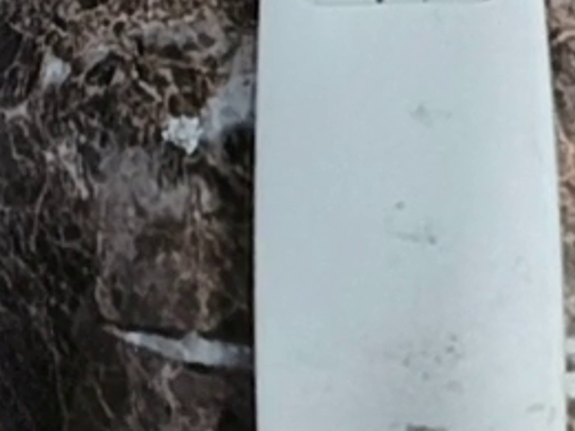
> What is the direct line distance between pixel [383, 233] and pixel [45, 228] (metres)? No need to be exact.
roughly 0.06 m
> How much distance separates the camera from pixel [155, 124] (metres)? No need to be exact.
Somewhere near 0.11 m.
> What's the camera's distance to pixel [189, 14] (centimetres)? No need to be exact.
That's 11 cm.
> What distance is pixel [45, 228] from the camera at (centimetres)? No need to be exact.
Looks like 11 cm.
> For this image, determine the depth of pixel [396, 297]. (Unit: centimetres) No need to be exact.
I'd say 8 cm.
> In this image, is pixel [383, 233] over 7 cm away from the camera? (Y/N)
Y.
